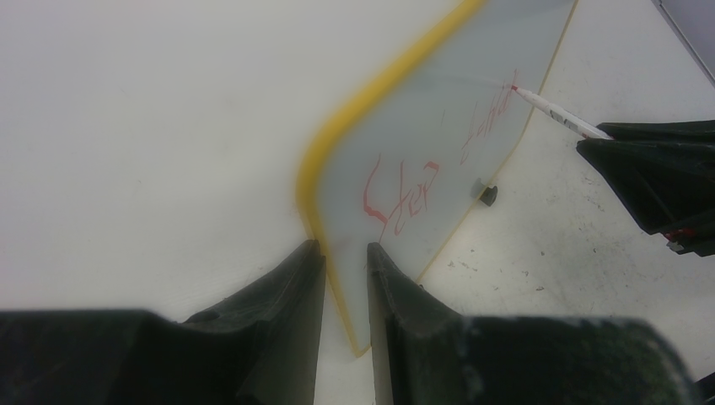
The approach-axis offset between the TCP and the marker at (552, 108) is 0.158m.
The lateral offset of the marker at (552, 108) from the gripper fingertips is 0.157m to the right.
